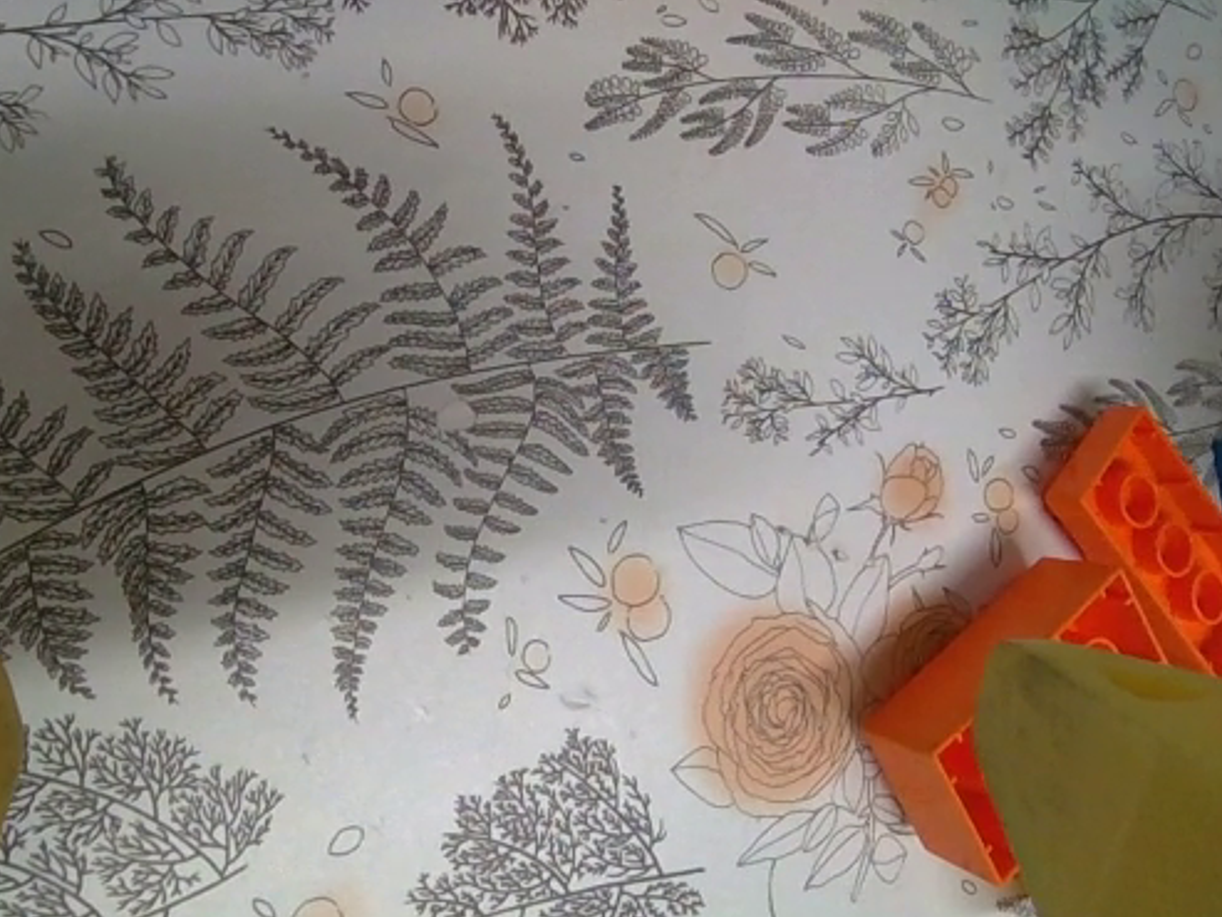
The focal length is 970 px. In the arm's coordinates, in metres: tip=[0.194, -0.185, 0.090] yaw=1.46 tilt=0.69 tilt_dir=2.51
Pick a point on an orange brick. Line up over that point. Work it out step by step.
Orange brick: pixel (1126, 496)
Going straight down, the gripper lands at: (320, 594)
Error right in the picture ≈ 0.192 m
Error up in the picture ≈ 0.012 m
Picture right, in the arm's axes = (cos(yaw), sin(yaw)) = (cos(1.46), sin(1.46)) = (0.111, 0.994)
Picture up, in the arm's axes = (-sin(yaw), cos(yaw)) = (-0.994, 0.111)
Move = error right × picture right + error up × picture up = 0.192 × (0.111, 0.994) + 0.012 × (-0.994, 0.111) = (0.009, 0.192) m
Target = tip + move = (0.194, -0.185) + (0.009, 0.192) = (0.203, 0.007) m
Distance to move = √(0.009² + 0.192²) = 0.192 m
Lined up already (within 0.02 m)? 0.192 ≥ 0.02, so no
